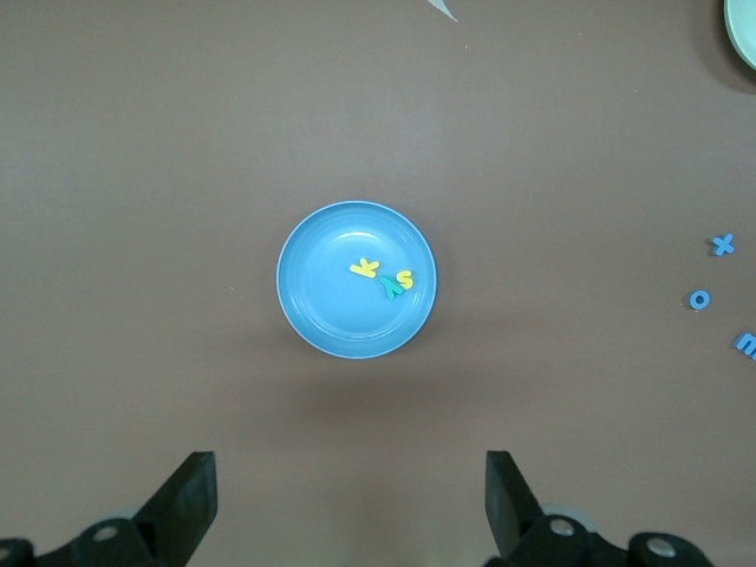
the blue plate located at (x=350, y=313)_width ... 7.7 in.
